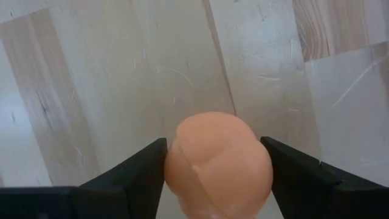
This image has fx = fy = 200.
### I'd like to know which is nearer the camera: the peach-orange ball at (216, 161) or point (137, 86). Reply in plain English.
That's the peach-orange ball at (216, 161).

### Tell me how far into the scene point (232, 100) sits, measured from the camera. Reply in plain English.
4.6 inches or so.

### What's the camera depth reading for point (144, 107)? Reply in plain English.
Maybe 4.8 inches.

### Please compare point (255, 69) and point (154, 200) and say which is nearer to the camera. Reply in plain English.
Point (154, 200), it seems.

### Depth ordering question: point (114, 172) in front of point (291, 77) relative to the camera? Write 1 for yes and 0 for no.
1

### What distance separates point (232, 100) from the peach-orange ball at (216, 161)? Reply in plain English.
Straight line: 1.9 inches.

